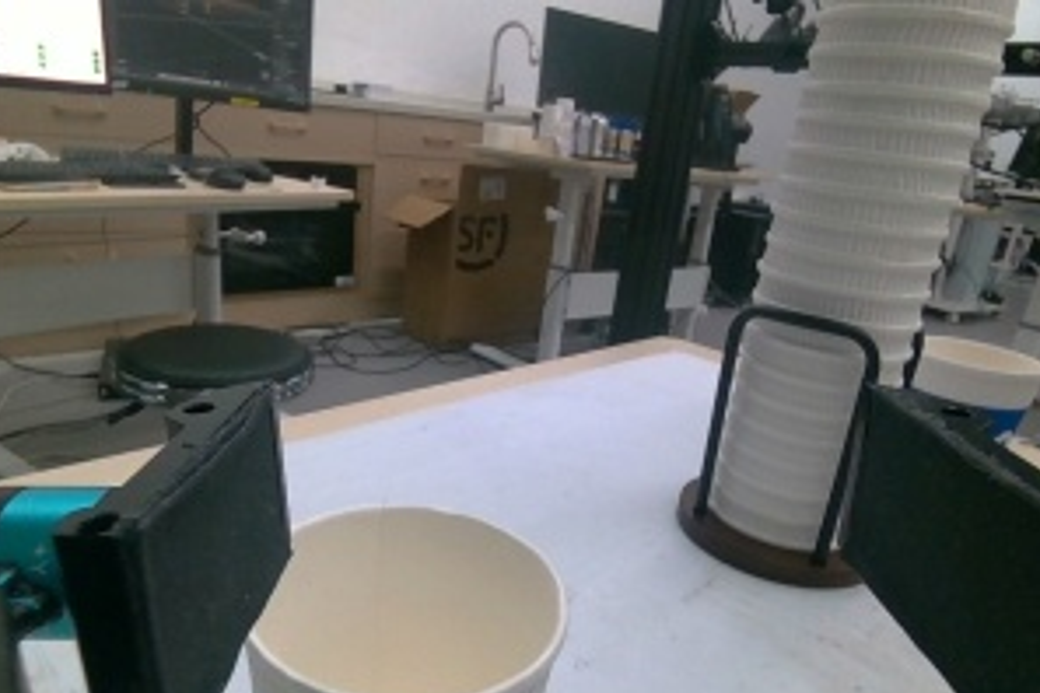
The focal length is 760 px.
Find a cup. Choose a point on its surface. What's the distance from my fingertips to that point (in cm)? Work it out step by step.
Where the fingertips would meet: at (567, 461), depth ≈ 11.2 cm
Cup: at (400, 649), depth ≈ 21.5 cm
Ahead = object depth - fingertip depth = 21.5 - 11.2 = 10.3 cm
Right of the fingertips ≈ -3.7 cm
Down from the fingertips ≈ 6.0 cm
Total distance = sqrt(ahead^2 + right^2 + down^2) = sqrt(10.3^2 + (-3.7)^2 + 6.0^2) = 12.5 cm
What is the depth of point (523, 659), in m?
0.193
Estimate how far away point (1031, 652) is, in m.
0.067
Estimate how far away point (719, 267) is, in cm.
411.9
